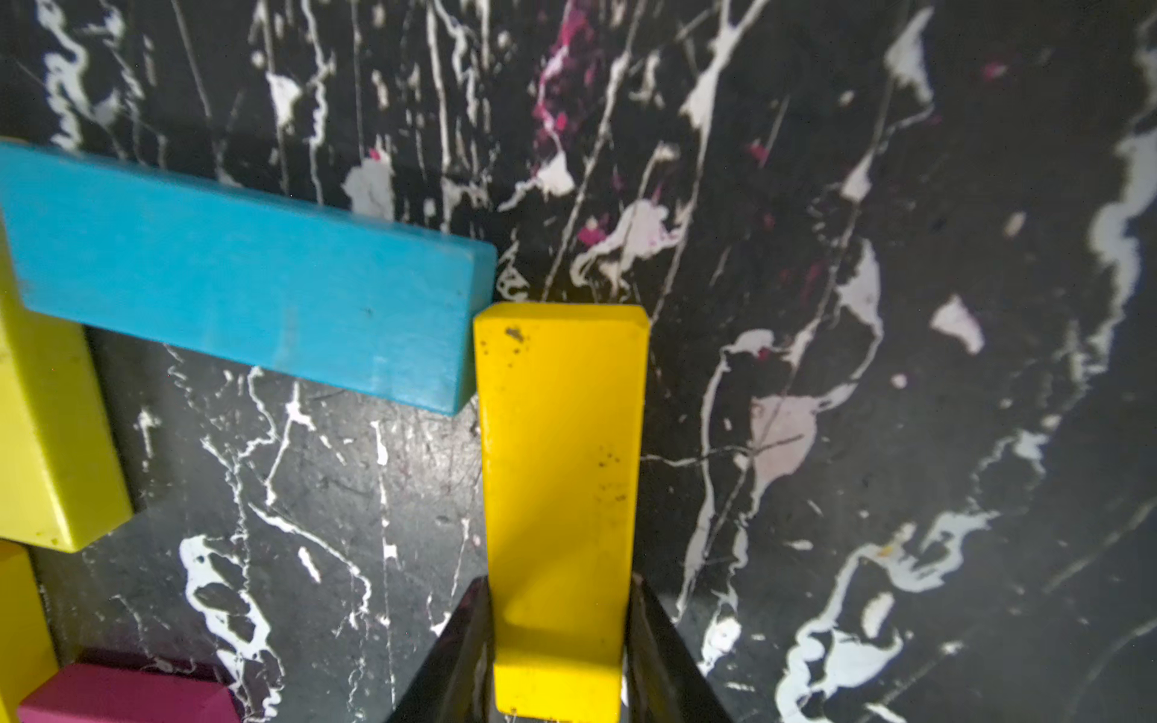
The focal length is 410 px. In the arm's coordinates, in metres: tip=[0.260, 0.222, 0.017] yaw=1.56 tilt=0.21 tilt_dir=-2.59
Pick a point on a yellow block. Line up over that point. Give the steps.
Yellow block: pixel (560, 470)
Going straight down, the gripper lands at: (564, 597)
Error right in the picture ≈ 0.001 m
Error up in the picture ≈ 0.037 m
Picture right, in the arm's axes = (cos(yaw), sin(yaw)) = (cos(1.56), sin(1.56)) = (0.011, 1.000)
Picture up, in the arm's axes = (-sin(yaw), cos(yaw)) = (-1.000, 0.011)
Move = error right · picture right + error up · picture up = 0.001 · (0.011, 1.000) + 0.037 · (-1.000, 0.011) = (-0.037, 0.001) m
New position = tip + move = (0.260, 0.222) + (-0.037, 0.001) = (0.223, 0.223) m
Length of the move = √((-0.037)² + 0.001²) = 0.037 m
Lined up to begin with (within 0.02 m)? 0.037 ≥ 0.02, so no
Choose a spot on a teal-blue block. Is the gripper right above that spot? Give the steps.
Teal-blue block: pixel (250, 276)
Going straight down, the gripper lands at: (564, 597)
Error right in the picture ≈ -0.056 m
Error up in the picture ≈ 0.068 m
Picture right, in the arm's axes = (cos(yaw), sin(yaw)) = (cos(1.56), sin(1.56)) = (0.011, 1.000)
Picture up, in the arm's axes = (-sin(yaw), cos(yaw)) = (-1.000, 0.011)
Move = error right · picture right + error up · picture up = -0.056 · (0.011, 1.000) + 0.068 · (-1.000, 0.011) = (-0.069, -0.055) m
New position = tip + move = (0.260, 0.222) + (-0.069, -0.055) = (0.191, 0.167) m
Length of the move = √((-0.069)² + (-0.055)²) = 0.088 m
Lined up (within 0.02 m)? 0.088 ≥ 0.02, so no
